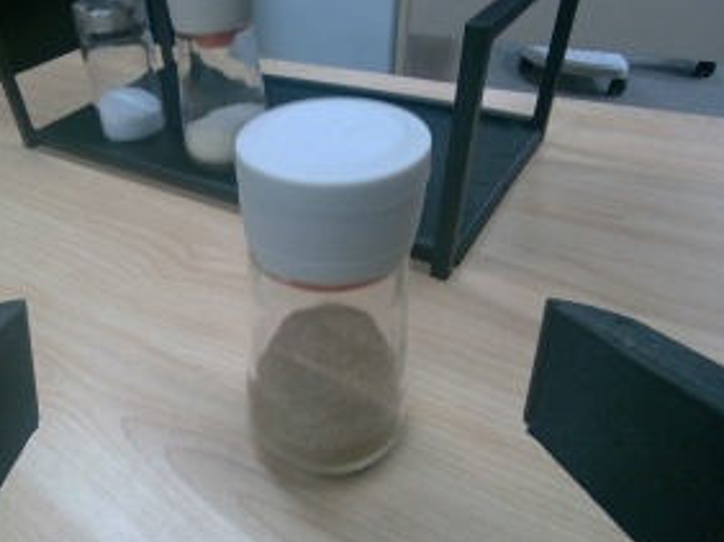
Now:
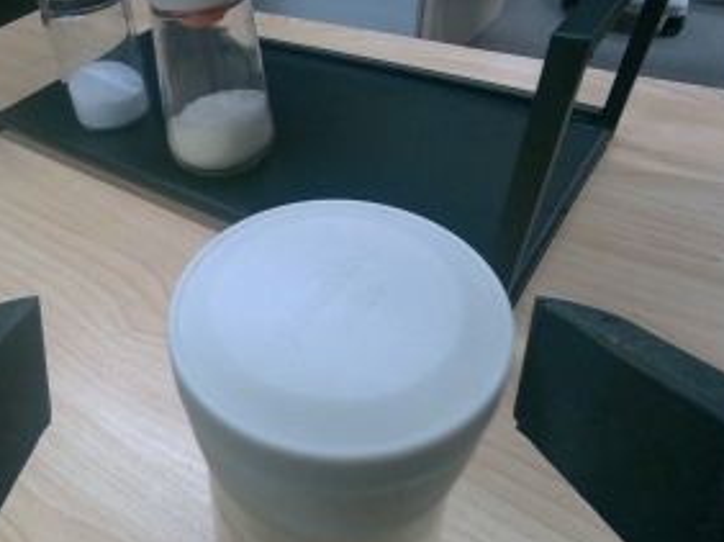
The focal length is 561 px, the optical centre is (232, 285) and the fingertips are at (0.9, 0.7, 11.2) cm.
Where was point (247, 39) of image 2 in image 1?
[251, 62]
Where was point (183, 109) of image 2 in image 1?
[198, 118]
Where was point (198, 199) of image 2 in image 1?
[212, 185]
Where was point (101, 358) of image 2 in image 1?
[139, 298]
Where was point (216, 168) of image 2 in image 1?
[224, 162]
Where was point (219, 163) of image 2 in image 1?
[227, 159]
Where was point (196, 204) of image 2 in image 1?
[209, 191]
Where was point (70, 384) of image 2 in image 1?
[115, 315]
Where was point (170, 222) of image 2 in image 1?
[189, 206]
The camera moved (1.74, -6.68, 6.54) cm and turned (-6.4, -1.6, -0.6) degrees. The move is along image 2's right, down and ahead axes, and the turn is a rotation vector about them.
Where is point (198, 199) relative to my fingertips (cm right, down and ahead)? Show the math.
In image 1: (212, 185)
Lens distortion: small
With the camera's turn undone = (212, 185) rotated by (6.4, 1.6, 0.6) degrees = (229, 119)
Parallax in y = 119 - 199 = -80 px
Pixels from centre = 119 - 285 = -166 px
Depth = (focal length * move down - pixels from centre * move ahead) / parallax = (561 * (-6.68) - (-166) * 6.54) / (-80) = (-3747.48 - (-1085.64)) / (-80) = -2661.84 / (-80) = 33.3 cm
Right of the camera = (x - centre x) * depth / focal length = (198 - 232) * 33.3 / 561 = -2.0 cm
Down from the camera = (y - centre y) * depth / focal length = (199 - 285) * 33.3 / 561 = -5.1 cm
From the fingertips = (right, down, depth) - fingertips = (-2.0, -5.1, 33.3) - (0.9, 0.7, 11.2) = (-2.9, -5.8, 22.1) cm
Between the fingers? no
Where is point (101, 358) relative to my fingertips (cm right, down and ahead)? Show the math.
In image 1: (139, 298)
Lens distortion: small
With the camera's turn undone = (139, 298) rotated by (6.4, 1.6, 0.6) degrees = (155, 234)
Parallax in y = 234 - 358 = -124 px
Pixels from centre = 234 - 285 = -51 px
Depth = (focal length * move down - pixels from centre * move ahead) / parallax = (561 * (-6.68) - (-51) * 6.54) / (-124) = (-3747.48 - (-333.54)) / (-124) = -3413.94 / (-124) = 27.5 cm
Right of the camera = (x - centre x) * depth / focal length = (101 - 232) * 27.5 / 561 = -6.4 cm
Down from the camera = (y - centre y) * depth / focal length = (358 - 285) * 27.5 / 561 = 3.6 cm
From the fingertips = (right, down, depth) - fingertips = (-6.4, 3.6, 27.5) - (0.9, 0.7, 11.2) = (-7.3, 2.9, 16.3) cm
Between the fingers? no
